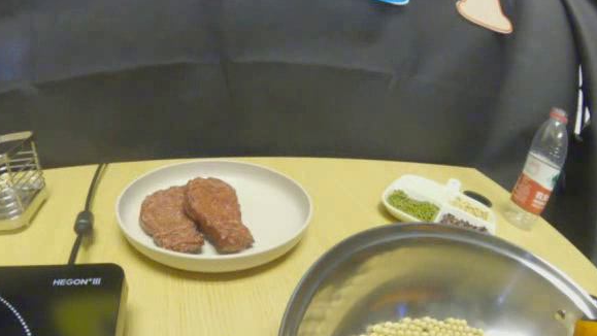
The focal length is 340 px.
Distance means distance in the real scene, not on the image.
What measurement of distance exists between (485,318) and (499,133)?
2.170 ft

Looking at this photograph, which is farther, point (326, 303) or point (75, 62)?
point (75, 62)

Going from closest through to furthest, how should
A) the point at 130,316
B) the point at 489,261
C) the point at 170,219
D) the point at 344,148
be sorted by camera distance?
the point at 130,316 → the point at 489,261 → the point at 170,219 → the point at 344,148

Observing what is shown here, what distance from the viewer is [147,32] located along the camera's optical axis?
0.444 meters

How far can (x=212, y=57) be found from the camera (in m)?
0.497

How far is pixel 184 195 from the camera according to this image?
0.349 m

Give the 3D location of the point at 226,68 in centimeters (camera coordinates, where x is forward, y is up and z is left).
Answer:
(51.2, 18.9, 10.8)

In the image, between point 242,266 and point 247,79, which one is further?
point 247,79

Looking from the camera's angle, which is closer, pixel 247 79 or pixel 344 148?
pixel 247 79

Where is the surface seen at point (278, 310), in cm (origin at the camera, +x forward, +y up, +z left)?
(24.1, -12.9, 1.3)

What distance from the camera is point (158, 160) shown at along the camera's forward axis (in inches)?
20.87

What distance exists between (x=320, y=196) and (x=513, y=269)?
0.277 metres

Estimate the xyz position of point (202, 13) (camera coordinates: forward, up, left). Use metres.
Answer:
(0.462, 0.289, 0.132)

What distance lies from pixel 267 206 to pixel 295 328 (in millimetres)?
255

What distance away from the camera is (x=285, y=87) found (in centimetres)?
55.6

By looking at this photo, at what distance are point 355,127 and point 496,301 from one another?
450mm

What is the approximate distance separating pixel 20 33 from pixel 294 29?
445mm

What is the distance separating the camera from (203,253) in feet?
0.953

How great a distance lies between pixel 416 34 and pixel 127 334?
0.701 meters

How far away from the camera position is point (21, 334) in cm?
11.4

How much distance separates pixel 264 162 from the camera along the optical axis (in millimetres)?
554

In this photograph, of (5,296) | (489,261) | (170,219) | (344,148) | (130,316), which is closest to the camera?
(5,296)

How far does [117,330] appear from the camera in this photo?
143 mm
